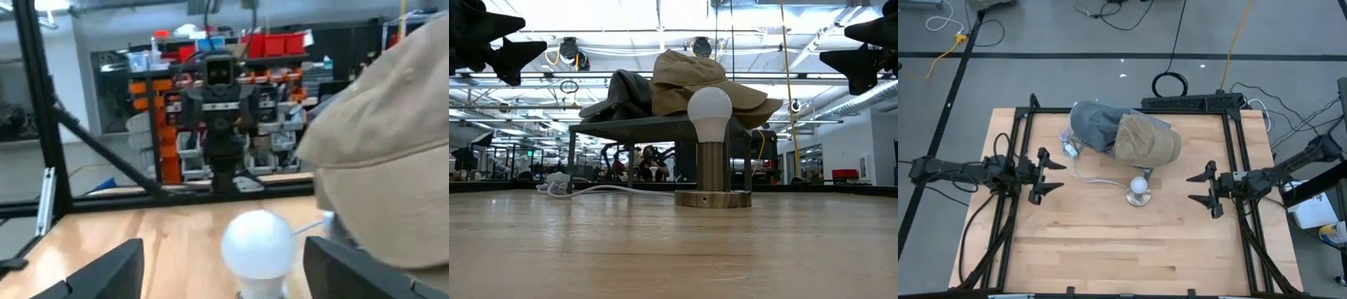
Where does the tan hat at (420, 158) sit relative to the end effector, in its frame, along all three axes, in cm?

13.0 to the right, then 0.3 up, then 10.4 forward

